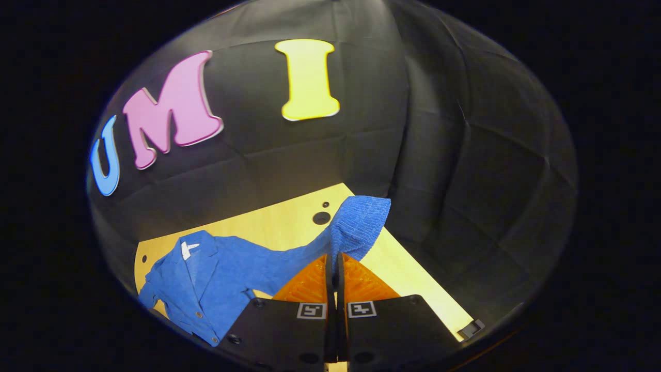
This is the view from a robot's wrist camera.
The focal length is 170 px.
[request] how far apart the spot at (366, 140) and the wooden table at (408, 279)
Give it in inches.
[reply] Looks like 19.9 inches.
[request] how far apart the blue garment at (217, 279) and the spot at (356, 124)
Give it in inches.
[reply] Looks like 25.9 inches.
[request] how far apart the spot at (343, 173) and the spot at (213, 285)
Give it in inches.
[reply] Looks like 23.6 inches.
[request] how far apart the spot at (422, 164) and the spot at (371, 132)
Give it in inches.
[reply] Looks like 11.2 inches.
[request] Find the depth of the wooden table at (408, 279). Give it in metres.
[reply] Estimated at 0.277 metres.
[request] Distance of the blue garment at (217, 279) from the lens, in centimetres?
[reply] It's 28.3 centimetres away.
